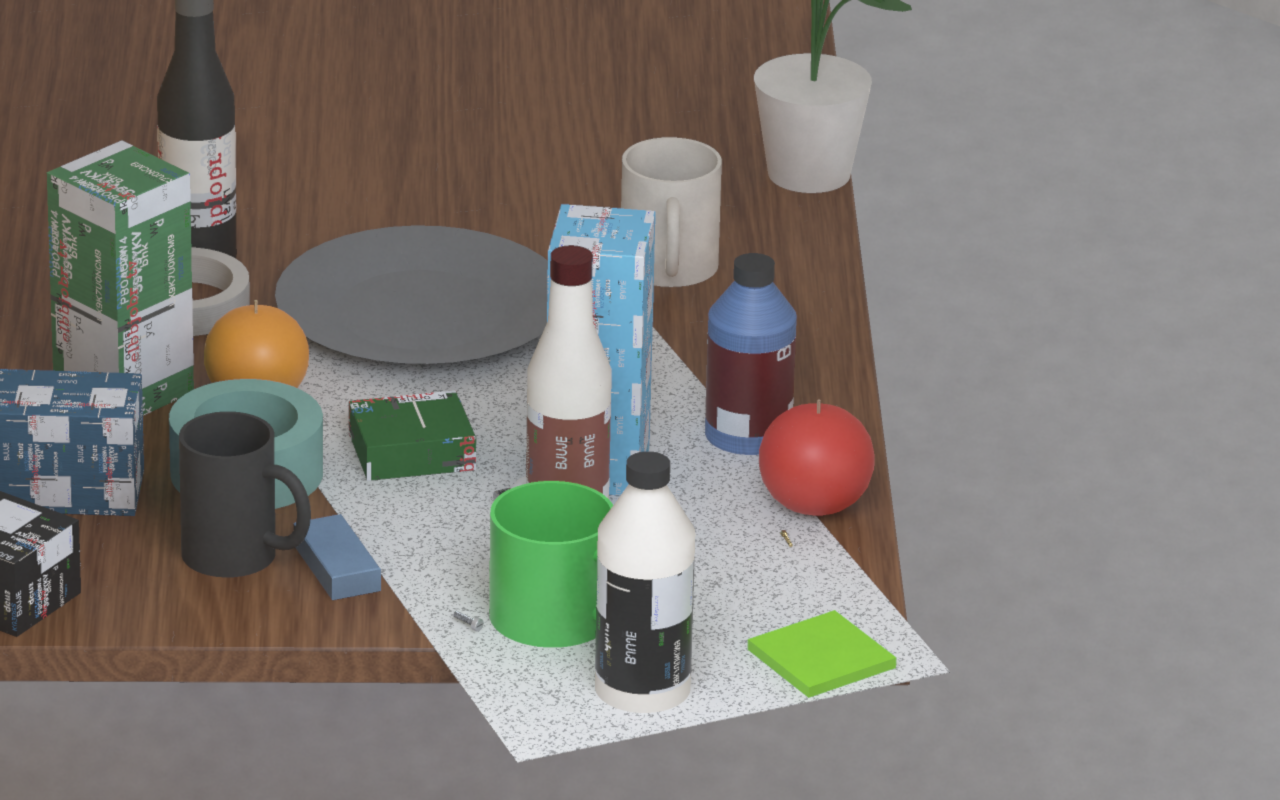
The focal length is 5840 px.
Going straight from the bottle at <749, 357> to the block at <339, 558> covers 0.36m.
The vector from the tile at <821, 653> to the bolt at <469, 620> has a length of 0.25m.
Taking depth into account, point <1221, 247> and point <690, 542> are 2.79m apart.
